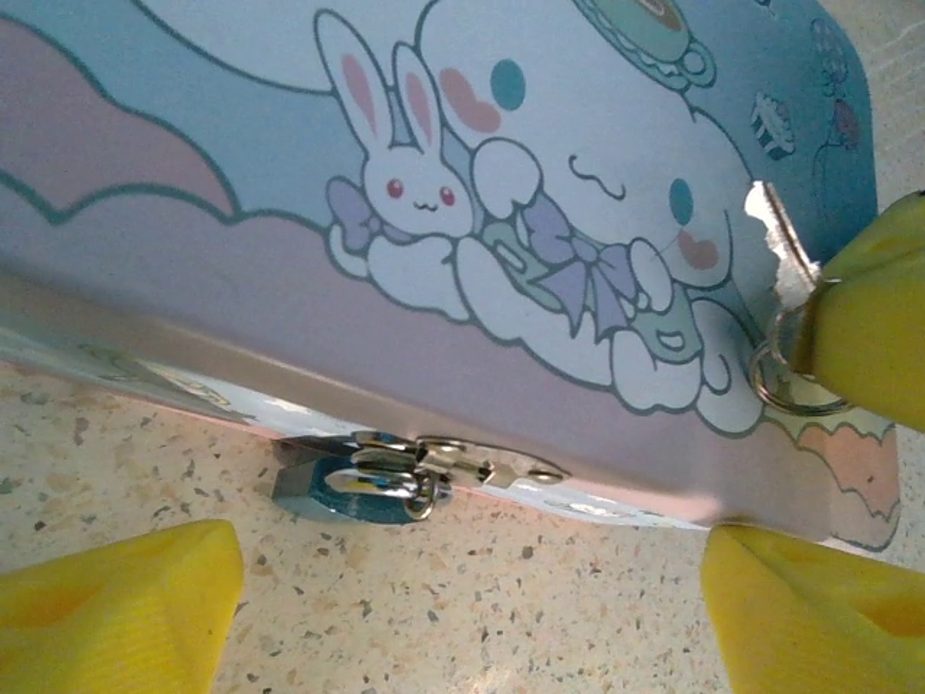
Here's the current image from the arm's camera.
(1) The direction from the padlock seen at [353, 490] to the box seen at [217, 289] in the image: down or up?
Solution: Up
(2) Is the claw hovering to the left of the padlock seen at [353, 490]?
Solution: Nope
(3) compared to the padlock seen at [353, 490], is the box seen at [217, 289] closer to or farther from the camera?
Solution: Closer
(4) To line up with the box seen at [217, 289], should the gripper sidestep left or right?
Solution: Left
